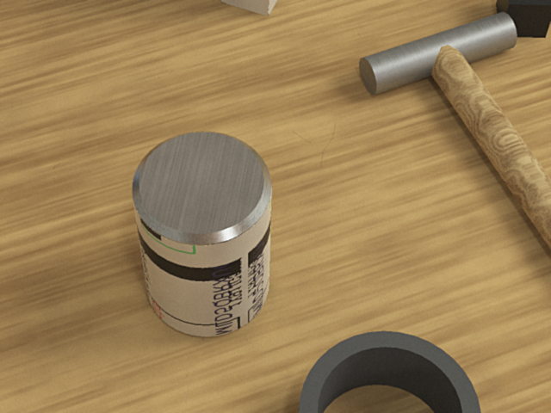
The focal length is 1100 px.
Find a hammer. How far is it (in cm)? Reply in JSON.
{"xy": [471, 101], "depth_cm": 72.7}
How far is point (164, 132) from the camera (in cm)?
73.7
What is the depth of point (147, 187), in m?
0.58
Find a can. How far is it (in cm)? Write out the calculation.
Location: (204, 231)
Edges: (140, 243), (269, 224)
Span in the image = √((269 - 140)² + (243 - 224)²) = 130 px
Actual span ≈ 7.1 cm
Depth = focal length · actual span / span in the image = 1100 · 7.1 / 130 = 60.1 cm
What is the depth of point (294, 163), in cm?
72.4
